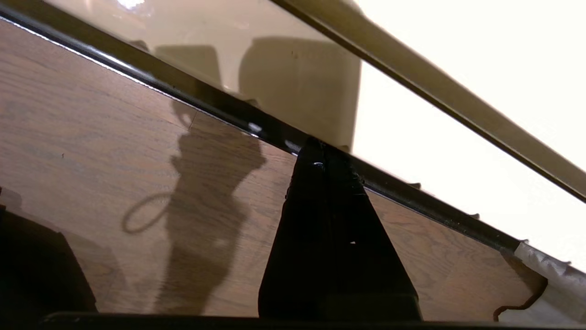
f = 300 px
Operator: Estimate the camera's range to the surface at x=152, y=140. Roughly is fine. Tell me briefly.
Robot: 18 inches from the camera.
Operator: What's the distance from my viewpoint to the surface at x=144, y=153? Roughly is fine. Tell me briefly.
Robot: Maybe 18 inches.
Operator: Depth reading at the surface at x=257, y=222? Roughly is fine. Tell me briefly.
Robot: It's roughly 20 inches from the lens.
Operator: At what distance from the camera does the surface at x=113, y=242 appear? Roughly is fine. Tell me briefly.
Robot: 18 inches from the camera.
